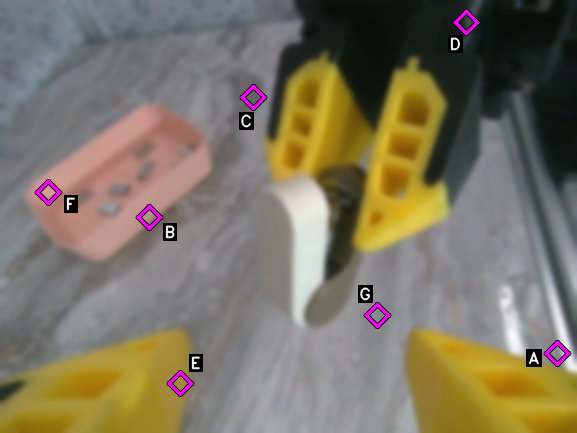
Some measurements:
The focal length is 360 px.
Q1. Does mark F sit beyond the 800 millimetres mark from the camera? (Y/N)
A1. N

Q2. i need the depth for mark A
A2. Close to 244 millimetres.

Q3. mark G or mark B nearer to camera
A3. Closer: mark G

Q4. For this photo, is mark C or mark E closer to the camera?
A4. Looks like mark E.

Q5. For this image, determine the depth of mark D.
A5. Somewhere near 103 millimetres.

